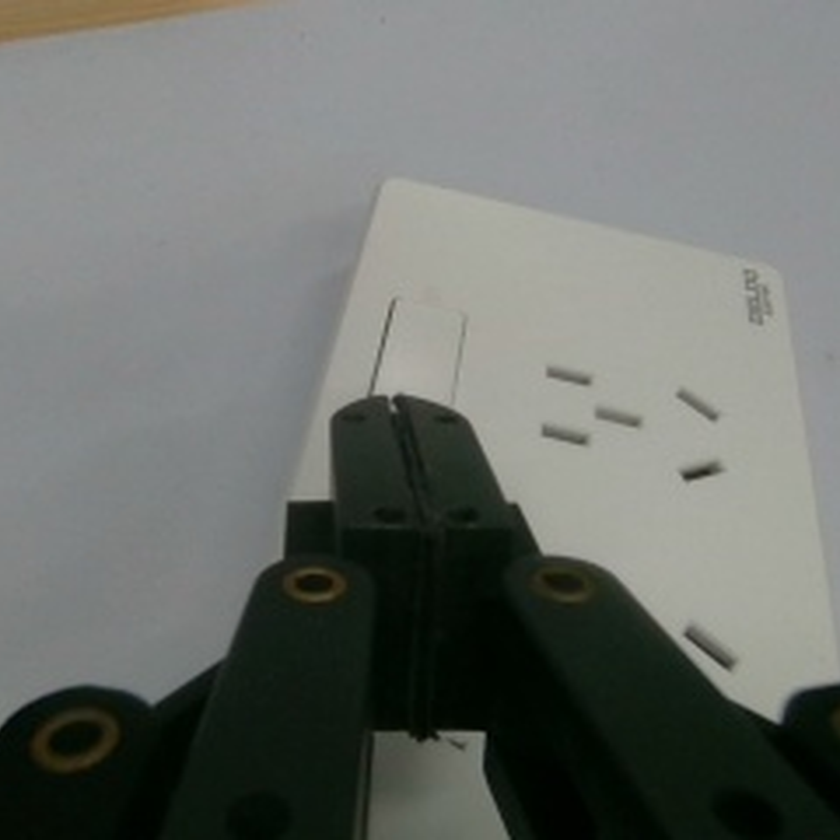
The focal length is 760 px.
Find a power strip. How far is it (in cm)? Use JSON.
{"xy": [596, 334], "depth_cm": 13.9}
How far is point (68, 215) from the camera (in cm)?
17.7
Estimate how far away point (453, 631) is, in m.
0.079
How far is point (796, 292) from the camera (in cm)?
18.4
